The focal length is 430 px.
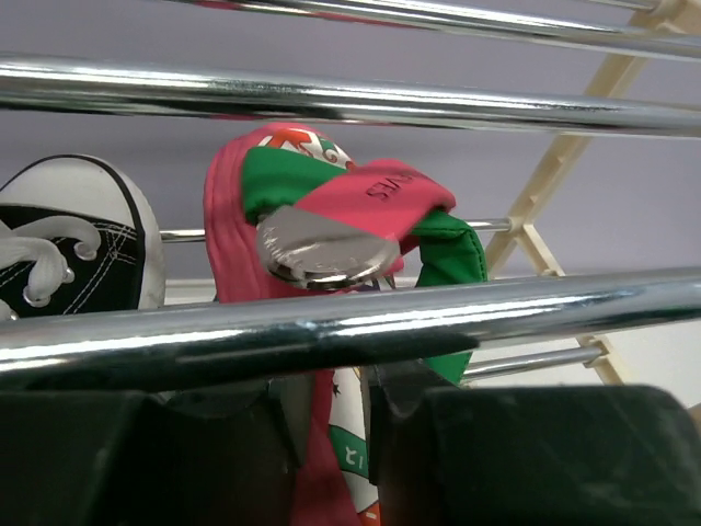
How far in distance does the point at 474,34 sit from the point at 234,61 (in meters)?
0.21

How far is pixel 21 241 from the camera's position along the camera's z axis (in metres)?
0.16

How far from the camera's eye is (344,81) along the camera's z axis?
90 millimetres

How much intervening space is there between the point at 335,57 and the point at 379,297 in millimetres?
291

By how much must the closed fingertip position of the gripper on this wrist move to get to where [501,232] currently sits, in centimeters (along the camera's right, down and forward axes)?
(12.3, -4.5, 19.2)

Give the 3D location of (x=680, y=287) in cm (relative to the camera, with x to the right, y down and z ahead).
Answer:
(5.5, 0.3, 7.2)

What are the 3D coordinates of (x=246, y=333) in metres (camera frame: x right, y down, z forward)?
(-0.013, 0.008, 0.053)

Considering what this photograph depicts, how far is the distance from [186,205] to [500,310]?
1.247ft

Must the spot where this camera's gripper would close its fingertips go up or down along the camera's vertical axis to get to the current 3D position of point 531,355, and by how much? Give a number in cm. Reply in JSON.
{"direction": "down", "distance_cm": 3.7}

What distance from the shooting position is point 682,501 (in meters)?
0.03

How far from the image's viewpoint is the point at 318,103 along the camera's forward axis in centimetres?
8.8

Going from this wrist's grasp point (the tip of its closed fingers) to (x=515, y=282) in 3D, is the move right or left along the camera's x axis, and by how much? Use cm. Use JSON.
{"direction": "right", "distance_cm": 3.1}

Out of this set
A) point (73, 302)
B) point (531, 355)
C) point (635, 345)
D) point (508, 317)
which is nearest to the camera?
point (508, 317)

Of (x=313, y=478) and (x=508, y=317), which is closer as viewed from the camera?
(x=508, y=317)

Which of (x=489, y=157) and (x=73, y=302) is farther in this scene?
(x=489, y=157)

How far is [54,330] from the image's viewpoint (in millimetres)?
48

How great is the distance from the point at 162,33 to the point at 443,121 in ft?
0.85

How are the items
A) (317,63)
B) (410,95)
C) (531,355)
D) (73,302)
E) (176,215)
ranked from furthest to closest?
(176,215) → (317,63) → (531,355) → (73,302) → (410,95)

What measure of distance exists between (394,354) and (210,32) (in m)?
0.29

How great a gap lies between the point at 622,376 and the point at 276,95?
26.2 centimetres

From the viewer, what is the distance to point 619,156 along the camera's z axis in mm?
428

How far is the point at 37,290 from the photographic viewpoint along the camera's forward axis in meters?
0.16

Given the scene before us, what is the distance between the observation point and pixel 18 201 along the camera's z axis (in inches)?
7.78

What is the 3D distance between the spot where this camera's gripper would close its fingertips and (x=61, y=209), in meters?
0.15

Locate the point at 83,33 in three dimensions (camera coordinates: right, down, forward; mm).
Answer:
(-171, -149, 268)

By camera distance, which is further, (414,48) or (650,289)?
(414,48)

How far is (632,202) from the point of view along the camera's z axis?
19.13 inches
